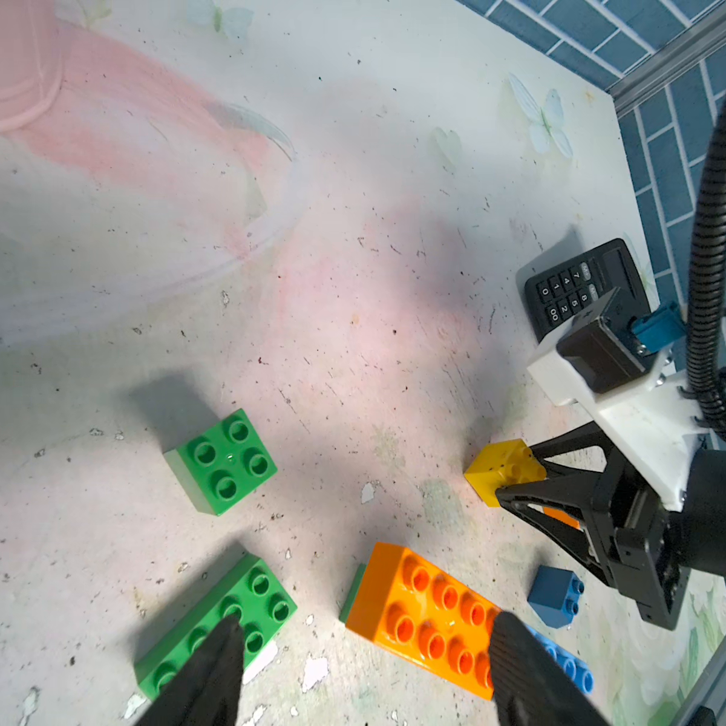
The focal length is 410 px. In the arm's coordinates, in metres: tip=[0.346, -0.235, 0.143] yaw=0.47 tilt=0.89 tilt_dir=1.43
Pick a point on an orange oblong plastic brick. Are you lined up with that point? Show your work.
Orange oblong plastic brick: pixel (423, 614)
Where the gripper would land if lowered vertically: (214, 552)
Error right in the image ≈ 0.046 m
Error up in the image ≈ -0.012 m
Image right, in the arm's axes = (cos(yaw), sin(yaw)) = (cos(0.47), sin(0.47)) = (0.892, 0.453)
Image up, in the arm's axes = (-sin(yaw), cos(yaw)) = (-0.453, 0.892)
Move = error right × image right + error up × image up = 0.046 × (0.892, 0.453) + (-0.012) × (-0.453, 0.892) = (0.046, 0.010) m
Target = tip + move = (0.346, -0.235) + (0.046, 0.010) = (0.392, -0.225) m
Distance to move = √(0.046² + 0.010²) = 0.047 m
Lined up (within 0.02 m)? 0.047 ≥ 0.02, so no
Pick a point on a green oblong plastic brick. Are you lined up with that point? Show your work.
Green oblong plastic brick: pixel (225, 604)
Where the gripper would land if lowered vertically: (214, 552)
Error right in the image ≈ 0.001 m
Error up in the image ≈ -0.018 m
Image right, in the arm's axes = (cos(yaw), sin(yaw)) = (cos(0.47), sin(0.47)) = (0.892, 0.453)
Image up, in the arm's axes = (-sin(yaw), cos(yaw)) = (-0.453, 0.892)
Move = error right × image right + error up × image up = 0.001 × (0.892, 0.453) + (-0.018) × (-0.453, 0.892) = (0.009, -0.016) m
Target = tip + move = (0.346, -0.235) + (0.009, -0.016) = (0.355, -0.251) m
Distance to move = √(0.009² + (-0.016)²) = 0.018 m
Lined up (within 0.02 m)? 0.018 < 0.02, so yes
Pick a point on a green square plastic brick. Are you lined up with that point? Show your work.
Green square plastic brick: pixel (224, 462)
Where the gripper would land if lowered vertically: (214, 552)
Error right in the image ≈ -0.010 m, ignoring height (the point only appears right of the landing spot because of the viewpoint)
Error up in the image ≈ 0.039 m
Image right, in the arm's axes = (cos(yaw), sin(yaw)) = (cos(0.47), sin(0.47)) = (0.892, 0.453)
Image up, in the arm's axes = (-sin(yaw), cos(yaw)) = (-0.453, 0.892)
Move = error right × image right + error up × image up = -0.010 × (0.892, 0.453) + 0.039 × (-0.453, 0.892) = (-0.027, 0.030) m
Target = tip + move = (0.346, -0.235) + (-0.027, 0.030) = (0.319, -0.205) m
Distance to move = √((-0.027)² + 0.030²) = 0.040 m
Lined up (within 0.02 m)? 0.040 ≥ 0.02, so no
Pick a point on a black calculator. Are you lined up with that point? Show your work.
Black calculator: pixel (578, 284)
Where the gripper would land if lowered vertically: (214, 552)
Error right in the image ≈ 0.322 m
Error up in the image ≈ 0.210 m
Image right, in the arm's axes = (cos(yaw), sin(yaw)) = (cos(0.47), sin(0.47)) = (0.892, 0.453)
Image up, in the arm's axes = (-sin(yaw), cos(yaw)) = (-0.453, 0.892)
Move = error right × image right + error up × image up = 0.322 × (0.892, 0.453) + 0.210 × (-0.453, 0.892) = (0.192, 0.333) m
Target = tip + move = (0.346, -0.235) + (0.192, 0.333) = (0.538, 0.098) m
Distance to move = √(0.192² + 0.333²) = 0.384 m
Lined up (within 0.02 m)? 0.384 ≥ 0.02, so no
